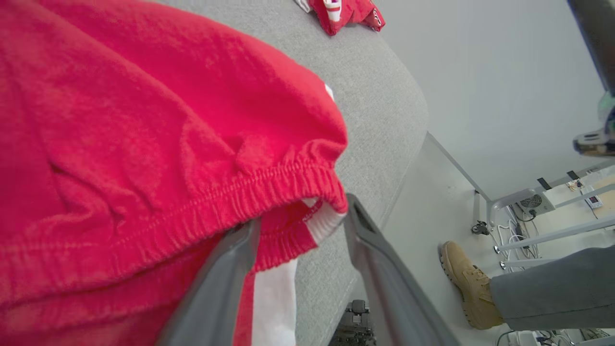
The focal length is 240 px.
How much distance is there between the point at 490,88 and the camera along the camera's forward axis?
88.2 cm

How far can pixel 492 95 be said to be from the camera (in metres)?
0.893

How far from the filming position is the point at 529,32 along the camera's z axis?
2.404 feet

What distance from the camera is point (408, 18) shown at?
0.815 metres
